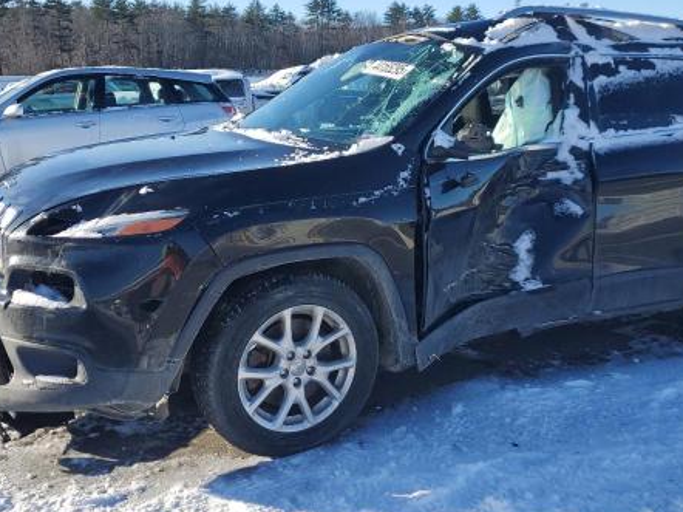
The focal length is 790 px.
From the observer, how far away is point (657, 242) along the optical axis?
4.31 meters

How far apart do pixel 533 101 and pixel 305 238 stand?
1585 millimetres

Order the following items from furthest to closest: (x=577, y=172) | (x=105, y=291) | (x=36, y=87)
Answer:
(x=36, y=87) > (x=577, y=172) > (x=105, y=291)

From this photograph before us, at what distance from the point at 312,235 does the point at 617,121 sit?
1.94m

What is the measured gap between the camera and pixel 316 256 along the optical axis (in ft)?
10.9

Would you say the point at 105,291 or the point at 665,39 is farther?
the point at 665,39

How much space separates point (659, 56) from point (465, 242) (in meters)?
1.80

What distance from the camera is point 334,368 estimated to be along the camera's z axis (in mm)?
3477

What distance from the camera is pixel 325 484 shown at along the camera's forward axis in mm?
3219

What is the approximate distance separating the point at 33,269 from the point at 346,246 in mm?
1253

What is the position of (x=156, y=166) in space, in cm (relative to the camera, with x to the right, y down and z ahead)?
(-80, -39, 348)

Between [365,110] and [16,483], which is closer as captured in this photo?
[16,483]

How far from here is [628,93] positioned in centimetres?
428

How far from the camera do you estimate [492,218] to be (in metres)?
3.76

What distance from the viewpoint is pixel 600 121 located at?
4.13m

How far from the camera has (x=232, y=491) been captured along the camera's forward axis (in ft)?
10.5

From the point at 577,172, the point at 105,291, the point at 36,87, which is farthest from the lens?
the point at 36,87

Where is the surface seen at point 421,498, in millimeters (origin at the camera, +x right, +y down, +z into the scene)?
(312, 949, 3089)

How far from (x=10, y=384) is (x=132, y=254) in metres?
0.81

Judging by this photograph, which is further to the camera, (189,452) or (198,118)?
(198,118)

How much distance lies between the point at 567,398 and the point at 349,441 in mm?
1177

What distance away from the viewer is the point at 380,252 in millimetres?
3468

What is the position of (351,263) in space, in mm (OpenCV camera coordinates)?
(45, 34, 3475)
